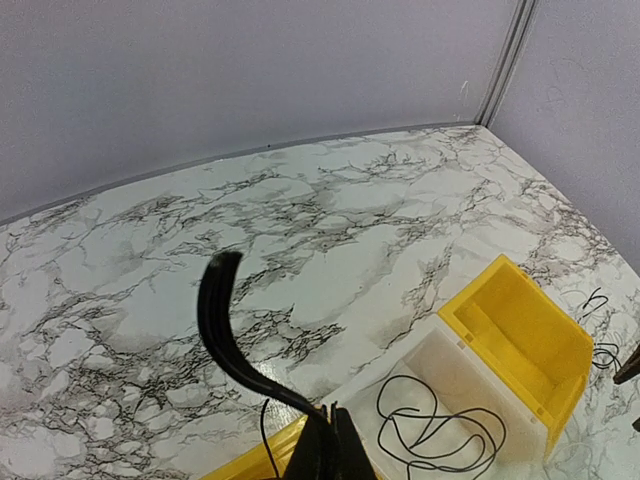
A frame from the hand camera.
Estimate the distance from the camera to the point at (403, 157).
Around 21.8 inches.

Work out how far the point at (112, 126) is from the camera's viewpoint.
Around 15.3 inches.

How far away from the viewer does the point at (524, 35) sit?
Around 21.9 inches.

Could you estimate how far the point at (166, 459) is from the camera?
Around 8.8 inches.

